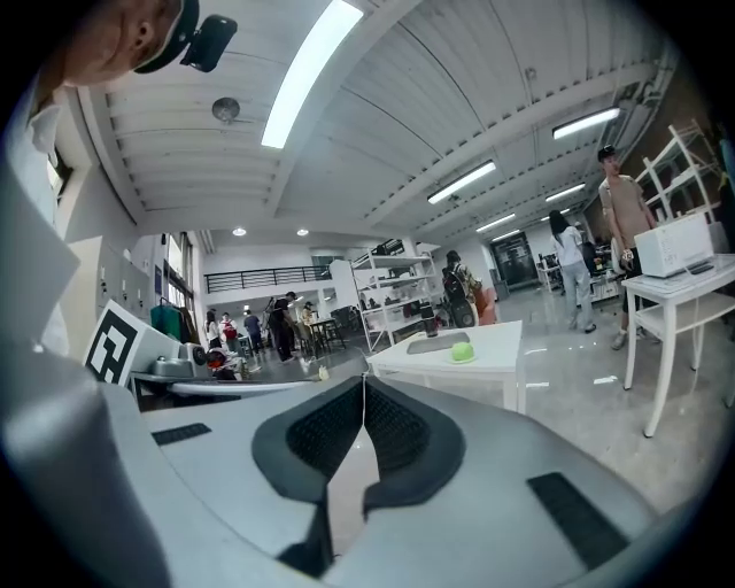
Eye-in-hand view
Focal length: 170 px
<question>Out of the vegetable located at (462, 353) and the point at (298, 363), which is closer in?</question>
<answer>the vegetable located at (462, 353)</answer>
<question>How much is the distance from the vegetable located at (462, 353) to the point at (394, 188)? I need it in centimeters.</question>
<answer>291.3 centimeters</answer>
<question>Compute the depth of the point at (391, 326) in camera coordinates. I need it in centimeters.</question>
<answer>273.8 centimeters</answer>
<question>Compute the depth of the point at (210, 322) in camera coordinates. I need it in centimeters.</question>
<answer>332.2 centimeters</answer>
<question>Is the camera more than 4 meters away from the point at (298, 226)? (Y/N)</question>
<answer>N</answer>
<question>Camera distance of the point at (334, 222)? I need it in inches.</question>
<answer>125.3 inches</answer>
